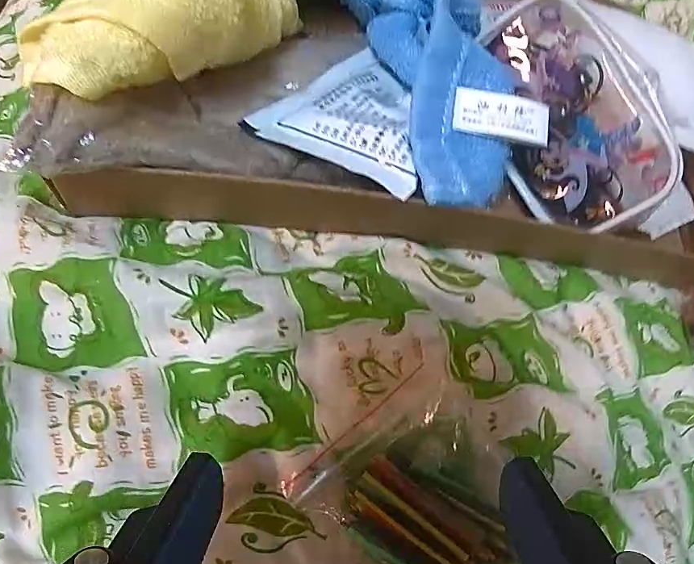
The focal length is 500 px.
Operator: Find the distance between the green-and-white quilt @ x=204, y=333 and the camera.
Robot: About 145 mm
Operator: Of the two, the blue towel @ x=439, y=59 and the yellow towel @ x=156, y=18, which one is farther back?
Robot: The blue towel
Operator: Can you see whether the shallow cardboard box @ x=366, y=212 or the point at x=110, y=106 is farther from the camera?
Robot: The shallow cardboard box @ x=366, y=212
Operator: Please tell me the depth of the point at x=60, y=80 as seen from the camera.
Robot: About 119 mm
